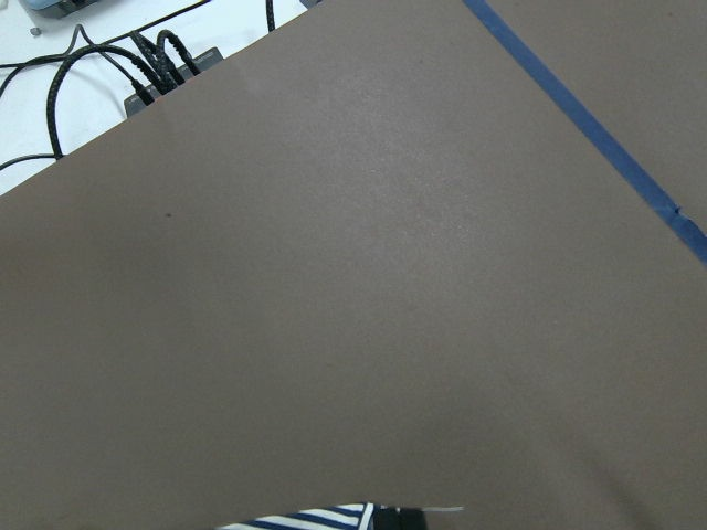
The spot at 635,48 has a depth from the camera of 27cm.
The spot at 407,256 has a depth from the camera of 26cm.
The spot at 560,402 has a depth from the camera of 22cm.
The spot at 502,335 has a depth from the camera of 24cm.
The spot at 641,337 has a depth from the camera of 22cm.
The spot at 73,317 has a depth from the camera of 28cm.
The estimated distance from the spot at 407,256 to the spot at 502,335 is 6cm.
The camera sees the spot at 600,82 at a depth of 27cm.
